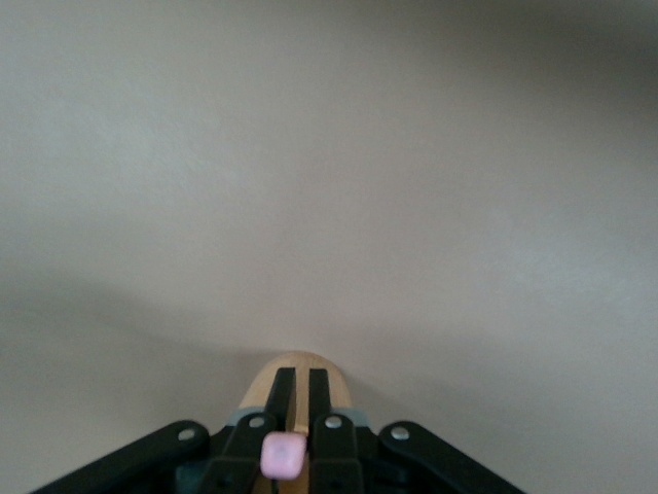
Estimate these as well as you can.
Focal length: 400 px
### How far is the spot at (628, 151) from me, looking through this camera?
31.6 cm

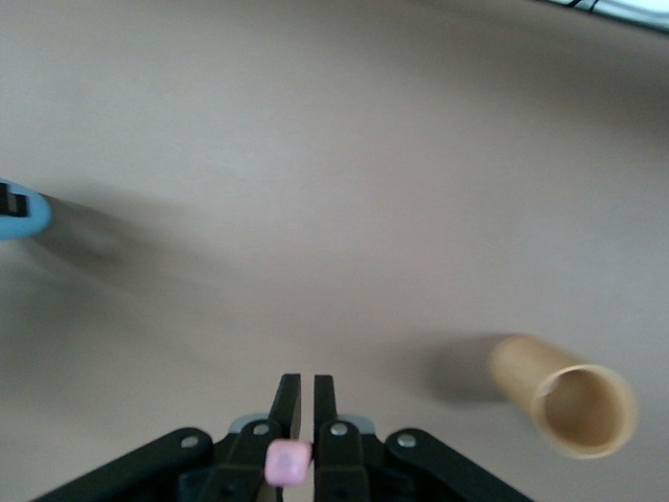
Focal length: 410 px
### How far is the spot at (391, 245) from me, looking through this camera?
47.5 cm

